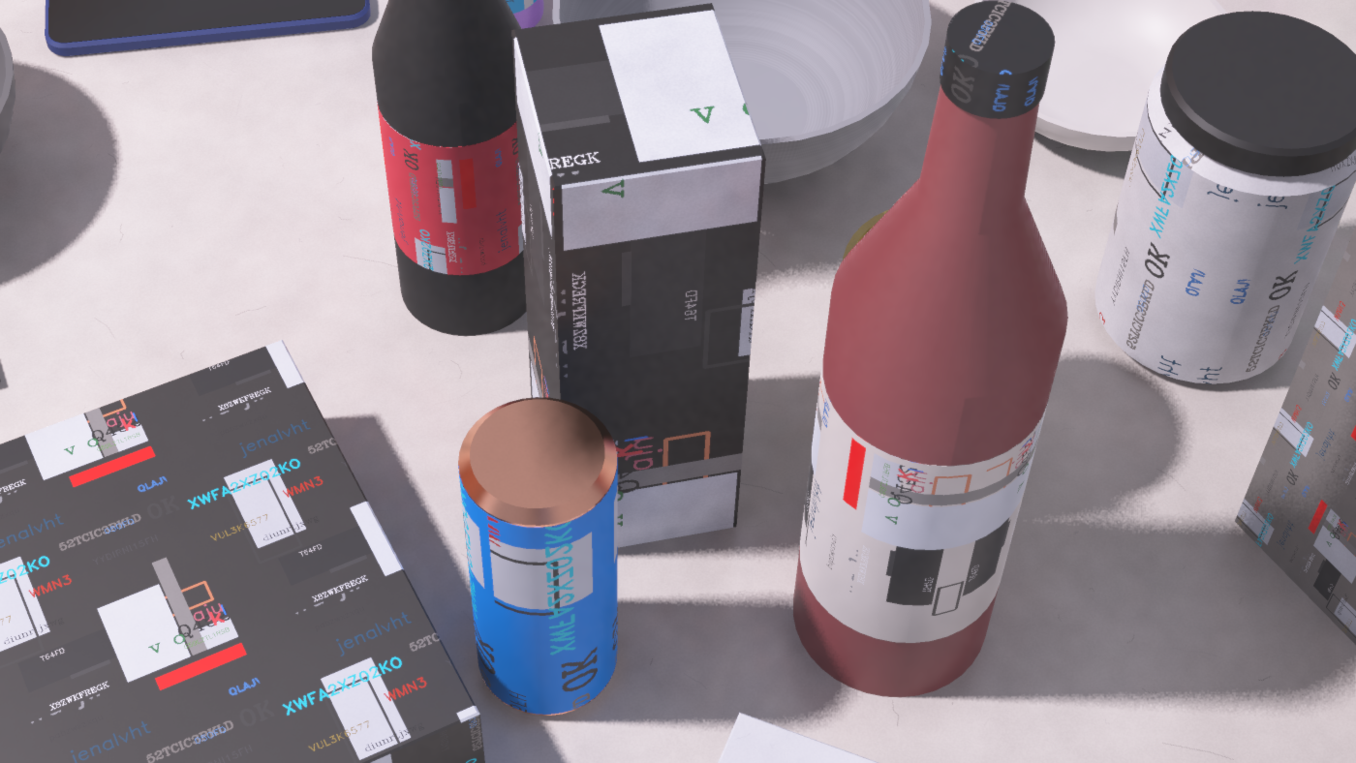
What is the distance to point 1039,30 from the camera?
1.917 feet

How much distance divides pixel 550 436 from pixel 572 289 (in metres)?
0.05

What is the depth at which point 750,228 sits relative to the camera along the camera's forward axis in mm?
700

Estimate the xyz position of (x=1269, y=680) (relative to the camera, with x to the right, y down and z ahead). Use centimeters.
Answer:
(22.7, 11.5, 80.4)

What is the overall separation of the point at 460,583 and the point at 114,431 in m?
0.14

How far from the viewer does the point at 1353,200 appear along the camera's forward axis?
96.1cm

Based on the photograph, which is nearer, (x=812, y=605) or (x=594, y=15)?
(x=812, y=605)

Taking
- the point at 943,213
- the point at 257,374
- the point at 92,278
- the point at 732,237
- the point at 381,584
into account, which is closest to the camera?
the point at 943,213

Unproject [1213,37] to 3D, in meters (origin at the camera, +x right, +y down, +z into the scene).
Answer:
(0.209, -0.134, 0.819)

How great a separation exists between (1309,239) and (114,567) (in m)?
0.47

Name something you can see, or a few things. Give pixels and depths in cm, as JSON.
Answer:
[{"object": "can", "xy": [541, 552], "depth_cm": 69.6}, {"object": "bottle", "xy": [935, 382], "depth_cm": 64.8}]

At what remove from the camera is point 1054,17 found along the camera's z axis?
1018mm

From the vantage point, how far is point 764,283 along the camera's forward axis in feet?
3.03

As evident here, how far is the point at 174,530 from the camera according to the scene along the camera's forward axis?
0.77 meters

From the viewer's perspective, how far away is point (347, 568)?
0.76 m

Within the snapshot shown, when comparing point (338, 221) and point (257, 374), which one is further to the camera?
point (338, 221)

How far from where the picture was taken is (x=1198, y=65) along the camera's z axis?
0.81m

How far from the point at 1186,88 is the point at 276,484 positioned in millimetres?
376
